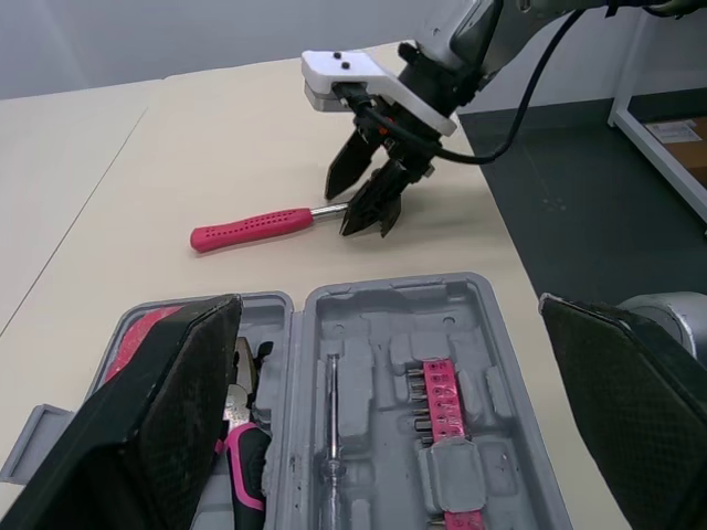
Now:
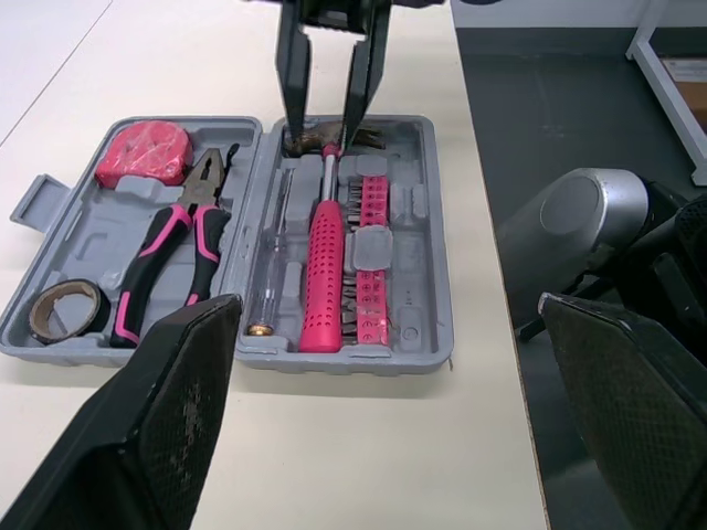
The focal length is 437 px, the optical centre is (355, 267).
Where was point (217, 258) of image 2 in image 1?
[261, 506]
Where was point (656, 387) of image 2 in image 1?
on the gripper
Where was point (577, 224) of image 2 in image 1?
hidden
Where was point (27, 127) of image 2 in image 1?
[25, 316]
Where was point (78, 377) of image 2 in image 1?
out of view
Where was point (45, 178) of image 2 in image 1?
[44, 408]
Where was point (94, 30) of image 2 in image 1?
[97, 191]
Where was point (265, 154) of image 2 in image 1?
[301, 341]
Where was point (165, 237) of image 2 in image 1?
hidden
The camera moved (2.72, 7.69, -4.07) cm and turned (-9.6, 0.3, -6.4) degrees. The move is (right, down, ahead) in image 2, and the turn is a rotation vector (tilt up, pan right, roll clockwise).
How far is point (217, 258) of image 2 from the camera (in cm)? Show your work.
In image 1: (261, 506)
Lens distortion: small
With the camera's turn undone = (261, 506) rotated by (9.6, -0.3, 6.4) degrees = (245, 408)
Disparity in y = 408 - 258 = 150 px
Pixels from centre = 408 - 267 = 141 px
Depth = (focal length * move down - pixels from centre * move ahead) / disparity = (437 * 7.69 - 141 * (-4.07)) / 150 = (3360.53 - (-573.87)) / 150 = 3934.4 / 150 = 26.2 cm
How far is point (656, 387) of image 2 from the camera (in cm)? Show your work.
In image 1: it moves with the camera, so can't triangulate
Estimated depth ~ 6.4 cm
